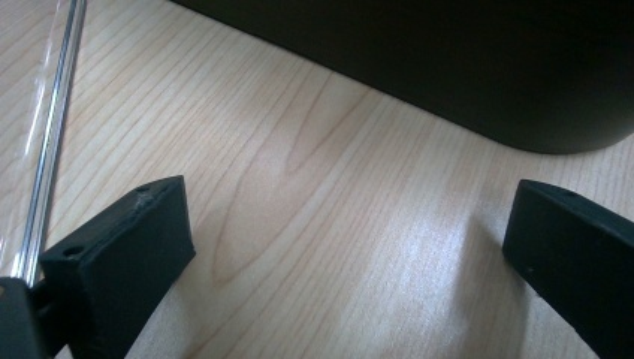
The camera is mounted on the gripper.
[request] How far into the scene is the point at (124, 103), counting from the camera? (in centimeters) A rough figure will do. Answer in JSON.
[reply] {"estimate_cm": 12}
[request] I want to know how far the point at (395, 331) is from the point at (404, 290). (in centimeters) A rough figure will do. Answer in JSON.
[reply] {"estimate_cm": 1}
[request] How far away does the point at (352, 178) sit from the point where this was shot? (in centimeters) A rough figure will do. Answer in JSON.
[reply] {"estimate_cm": 10}
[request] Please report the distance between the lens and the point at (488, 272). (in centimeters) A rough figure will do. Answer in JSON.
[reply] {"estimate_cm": 9}
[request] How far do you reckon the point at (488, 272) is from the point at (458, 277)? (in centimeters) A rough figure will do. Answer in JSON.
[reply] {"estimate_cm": 1}
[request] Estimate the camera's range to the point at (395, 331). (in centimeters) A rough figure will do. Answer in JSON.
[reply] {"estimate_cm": 9}
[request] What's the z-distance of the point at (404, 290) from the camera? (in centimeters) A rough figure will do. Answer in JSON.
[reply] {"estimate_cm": 9}
